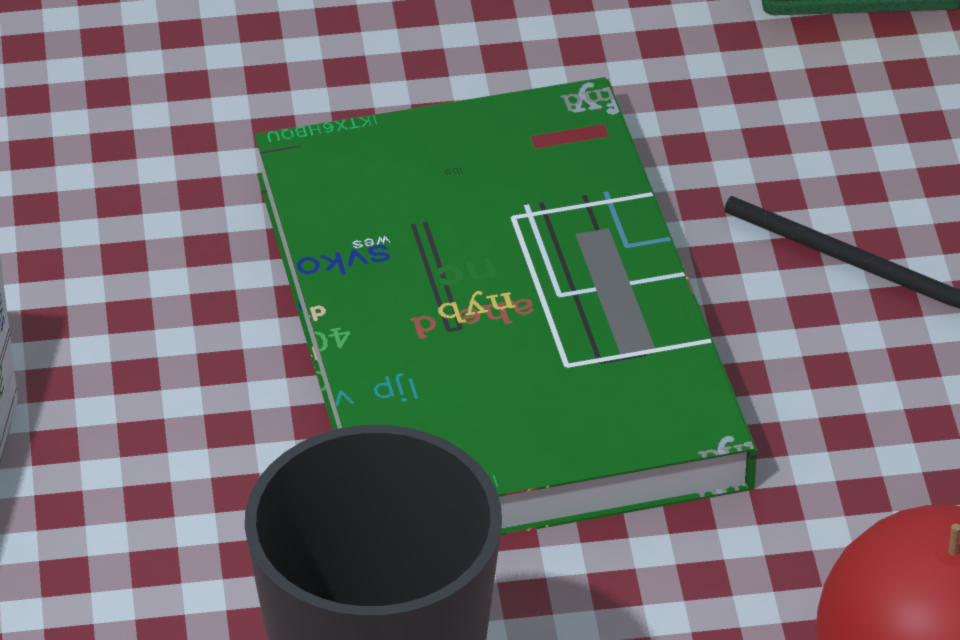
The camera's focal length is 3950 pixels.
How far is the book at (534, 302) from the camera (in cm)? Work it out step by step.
True span: about 11.8 cm
Edge pixels: (314, 368), (680, 259)
Span in the image = sqrt((680 - 314)^2 + (368 - 259)^2) = 382 px
Distance from the camera = focal length * true span / span in the image = 3950 * 11.8 / 382 = 122.0 cm
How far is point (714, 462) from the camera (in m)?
1.166
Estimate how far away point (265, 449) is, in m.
1.189
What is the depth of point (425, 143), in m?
1.258
